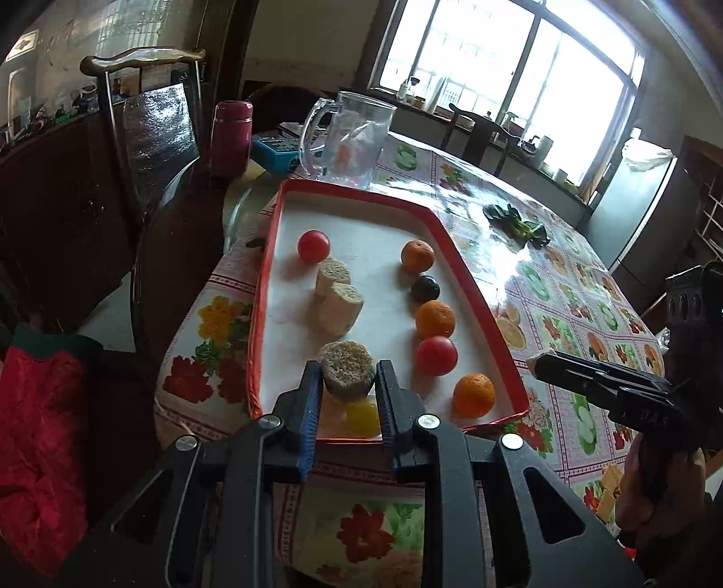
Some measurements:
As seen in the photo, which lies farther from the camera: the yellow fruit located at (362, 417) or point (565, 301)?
Point (565, 301).
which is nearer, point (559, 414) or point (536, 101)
Point (559, 414).
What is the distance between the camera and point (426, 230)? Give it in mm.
367 mm.
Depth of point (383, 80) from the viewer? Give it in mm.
1406 mm.
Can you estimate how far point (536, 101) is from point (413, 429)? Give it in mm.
2133 mm.
